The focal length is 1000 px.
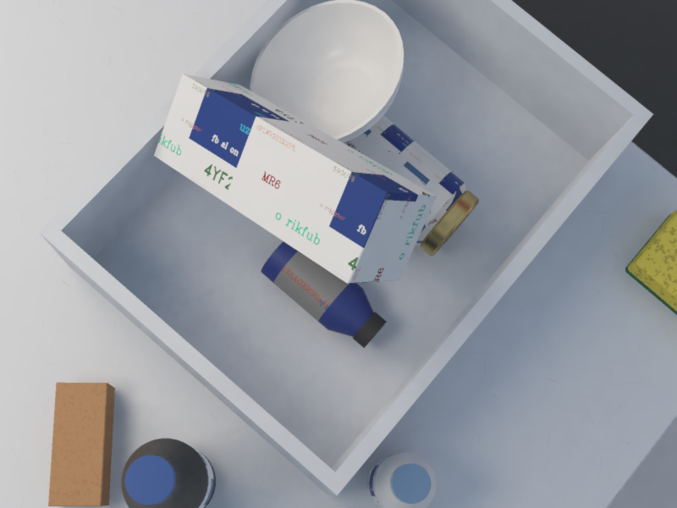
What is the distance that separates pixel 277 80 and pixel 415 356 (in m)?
0.268

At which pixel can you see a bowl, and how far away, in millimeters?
(332, 67), 862 millimeters

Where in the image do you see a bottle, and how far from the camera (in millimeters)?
[168, 477], 618 millimeters

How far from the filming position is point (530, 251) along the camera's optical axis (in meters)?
0.784

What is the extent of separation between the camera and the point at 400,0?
94.1 centimetres

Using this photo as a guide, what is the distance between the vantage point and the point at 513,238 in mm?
908

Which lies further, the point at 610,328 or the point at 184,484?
the point at 610,328

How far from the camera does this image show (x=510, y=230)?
0.910 meters

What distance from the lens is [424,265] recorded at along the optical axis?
0.896 meters

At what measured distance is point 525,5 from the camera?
4.526ft

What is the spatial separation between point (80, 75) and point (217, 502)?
40.4cm

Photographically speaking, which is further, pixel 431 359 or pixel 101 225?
pixel 101 225

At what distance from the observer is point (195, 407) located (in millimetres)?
856

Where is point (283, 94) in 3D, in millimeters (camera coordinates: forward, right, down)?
(855, -47, -137)

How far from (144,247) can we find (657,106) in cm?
78.5

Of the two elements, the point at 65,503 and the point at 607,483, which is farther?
the point at 607,483

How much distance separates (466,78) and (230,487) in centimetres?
43.1

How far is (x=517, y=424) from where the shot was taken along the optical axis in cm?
87.3

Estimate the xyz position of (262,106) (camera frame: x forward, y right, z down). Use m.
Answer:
(0.779, -0.059, -0.115)
